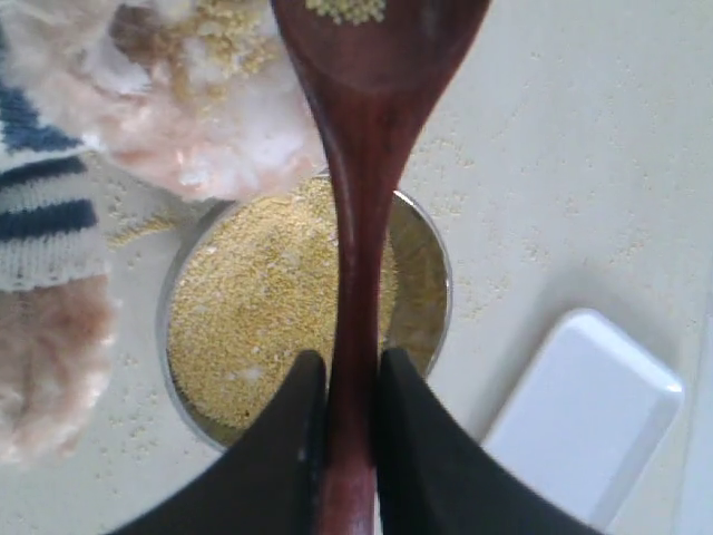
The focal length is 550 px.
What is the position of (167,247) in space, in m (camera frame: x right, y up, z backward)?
(-0.090, -0.002, -0.267)

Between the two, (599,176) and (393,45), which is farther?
(599,176)

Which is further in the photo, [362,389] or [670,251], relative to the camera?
[670,251]

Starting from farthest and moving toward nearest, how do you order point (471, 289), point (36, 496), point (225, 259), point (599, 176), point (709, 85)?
point (709, 85)
point (599, 176)
point (471, 289)
point (36, 496)
point (225, 259)

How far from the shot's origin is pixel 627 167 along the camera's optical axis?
0.398 m

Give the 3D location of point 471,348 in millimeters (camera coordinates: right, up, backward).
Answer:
(80, -70, -372)

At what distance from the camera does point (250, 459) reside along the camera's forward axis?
76 mm

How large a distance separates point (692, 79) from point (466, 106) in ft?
0.670

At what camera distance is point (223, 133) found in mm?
139

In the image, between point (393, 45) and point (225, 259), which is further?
point (225, 259)

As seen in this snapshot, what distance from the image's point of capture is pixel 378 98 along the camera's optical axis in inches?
3.84

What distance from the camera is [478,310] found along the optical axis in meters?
0.366

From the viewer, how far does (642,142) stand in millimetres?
399

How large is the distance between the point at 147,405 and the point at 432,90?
242 mm

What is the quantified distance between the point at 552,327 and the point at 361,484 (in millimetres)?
329

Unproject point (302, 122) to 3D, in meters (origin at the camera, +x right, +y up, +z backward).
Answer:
(-0.013, 0.031, -0.142)

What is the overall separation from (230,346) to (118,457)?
0.318 ft

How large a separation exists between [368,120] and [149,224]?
0.191 meters

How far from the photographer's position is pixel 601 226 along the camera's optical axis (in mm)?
400

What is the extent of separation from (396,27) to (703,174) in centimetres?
43.5

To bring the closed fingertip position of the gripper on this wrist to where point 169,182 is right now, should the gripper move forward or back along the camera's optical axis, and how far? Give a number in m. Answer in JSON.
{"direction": "forward", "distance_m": 0.025}

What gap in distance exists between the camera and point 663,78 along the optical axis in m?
0.393

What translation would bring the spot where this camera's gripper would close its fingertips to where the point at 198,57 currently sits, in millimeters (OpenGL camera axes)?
(-36, 76, -9)

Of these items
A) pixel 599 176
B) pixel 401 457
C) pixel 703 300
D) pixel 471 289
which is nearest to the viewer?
pixel 401 457

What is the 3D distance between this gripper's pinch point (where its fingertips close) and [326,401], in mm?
17

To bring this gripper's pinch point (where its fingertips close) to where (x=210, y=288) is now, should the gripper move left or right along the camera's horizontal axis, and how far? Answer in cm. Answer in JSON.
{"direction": "left", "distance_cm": 6.0}

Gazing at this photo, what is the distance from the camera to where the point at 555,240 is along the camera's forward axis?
38.2 cm
